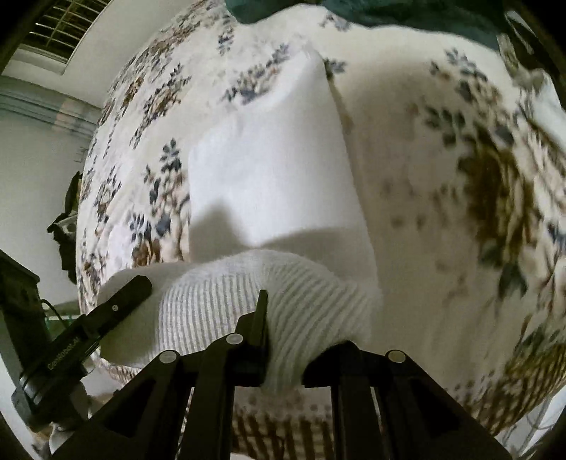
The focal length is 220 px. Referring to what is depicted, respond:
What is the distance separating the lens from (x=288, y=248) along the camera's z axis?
0.174 meters

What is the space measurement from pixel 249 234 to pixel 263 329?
0.128 meters

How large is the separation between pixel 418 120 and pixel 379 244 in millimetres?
147

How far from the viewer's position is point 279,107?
180mm

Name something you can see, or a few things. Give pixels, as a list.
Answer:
- floral bedspread [478,177]

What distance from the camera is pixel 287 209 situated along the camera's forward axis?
17.6 cm

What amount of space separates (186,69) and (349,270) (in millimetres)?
489

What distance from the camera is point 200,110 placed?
0.290 m

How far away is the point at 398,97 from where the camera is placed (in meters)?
0.178

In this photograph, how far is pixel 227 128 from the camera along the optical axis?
21.3cm

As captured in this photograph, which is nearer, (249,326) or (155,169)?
(249,326)

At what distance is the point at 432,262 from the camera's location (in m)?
0.154

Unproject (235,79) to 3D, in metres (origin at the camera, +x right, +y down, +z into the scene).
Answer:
(-0.067, -0.258, 0.272)

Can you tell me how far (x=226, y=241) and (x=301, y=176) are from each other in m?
0.094

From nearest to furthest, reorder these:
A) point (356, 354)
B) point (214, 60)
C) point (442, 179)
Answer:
1. point (356, 354)
2. point (442, 179)
3. point (214, 60)

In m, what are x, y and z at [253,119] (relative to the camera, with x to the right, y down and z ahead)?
(-0.024, -0.123, 0.196)

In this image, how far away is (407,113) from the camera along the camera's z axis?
17.6cm
